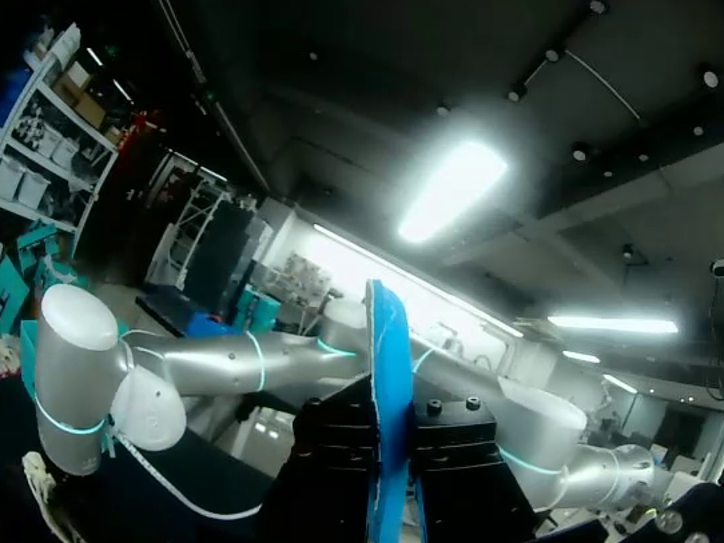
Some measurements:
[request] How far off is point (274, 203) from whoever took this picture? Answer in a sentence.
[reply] That's 20.8 feet.
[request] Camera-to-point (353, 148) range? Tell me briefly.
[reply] Looks like 12.5 feet.
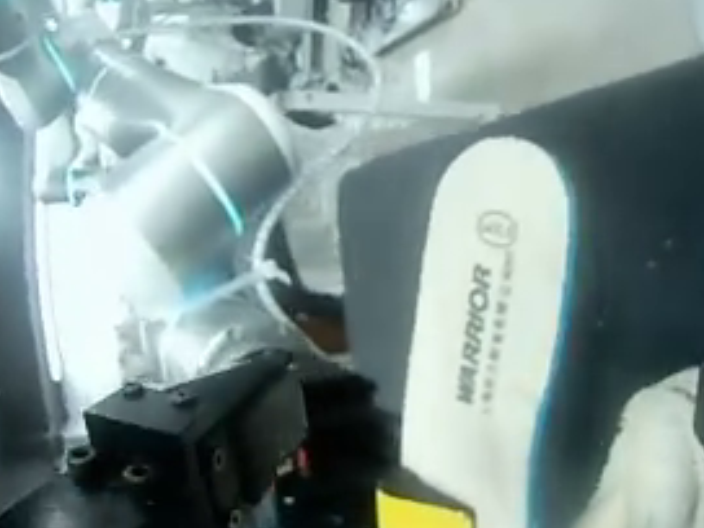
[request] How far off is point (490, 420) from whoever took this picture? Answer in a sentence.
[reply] That's 0.6 feet.
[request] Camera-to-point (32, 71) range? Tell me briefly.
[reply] Looks like 1.7 feet.
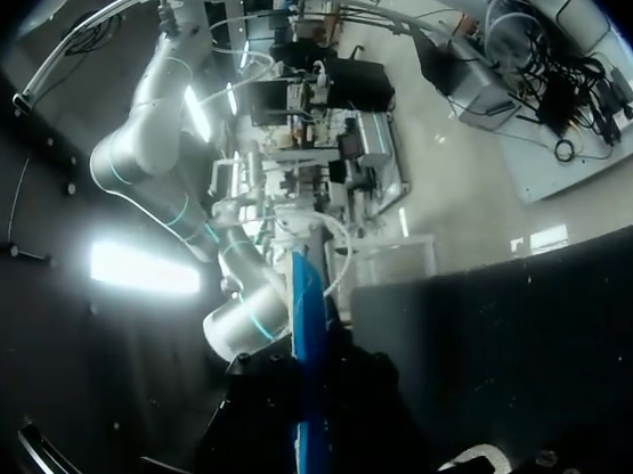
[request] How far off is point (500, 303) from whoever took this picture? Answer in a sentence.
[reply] That's 0.5 feet.
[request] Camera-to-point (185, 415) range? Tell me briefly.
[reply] Looks like 10.4 feet.
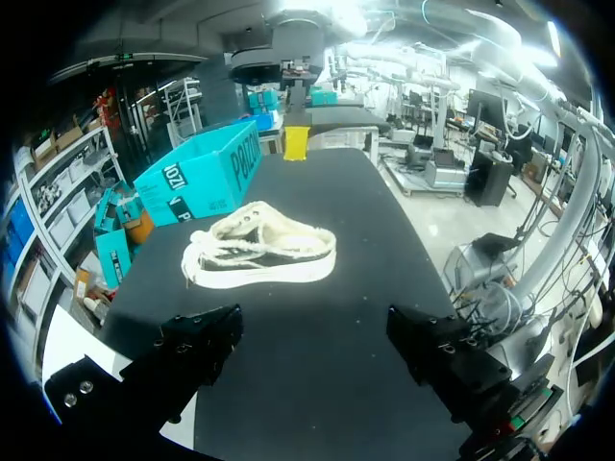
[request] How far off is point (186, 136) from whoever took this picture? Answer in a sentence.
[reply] That's 9.8 feet.
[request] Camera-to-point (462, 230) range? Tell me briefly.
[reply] Looks like 4.5 feet.
